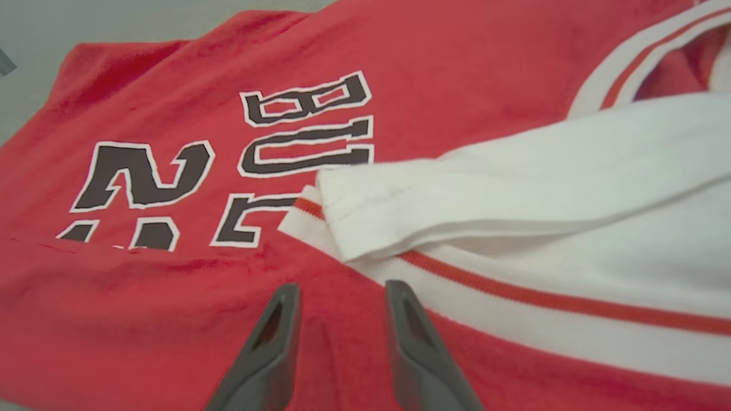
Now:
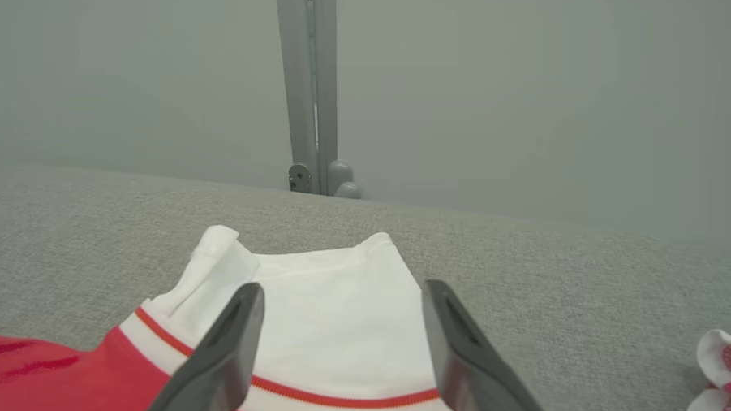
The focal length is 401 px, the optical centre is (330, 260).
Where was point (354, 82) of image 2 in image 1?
out of view
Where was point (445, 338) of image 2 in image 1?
on the gripper
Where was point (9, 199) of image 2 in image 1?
[193, 7]
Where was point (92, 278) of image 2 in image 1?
[299, 2]
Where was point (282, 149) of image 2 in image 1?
out of view
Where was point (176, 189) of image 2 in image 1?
out of view
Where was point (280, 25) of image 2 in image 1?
out of view
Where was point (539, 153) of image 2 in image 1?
out of view
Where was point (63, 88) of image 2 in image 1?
out of view
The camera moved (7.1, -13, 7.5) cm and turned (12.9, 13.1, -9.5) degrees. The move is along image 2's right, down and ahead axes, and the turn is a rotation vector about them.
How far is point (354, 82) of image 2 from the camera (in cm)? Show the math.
In image 1: out of view, so can't triangulate
Estimated depth ≈ 54.2 cm
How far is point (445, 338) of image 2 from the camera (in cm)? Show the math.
In image 1: it moves with the camera, so can't triangulate
Estimated depth ≈ 8.5 cm
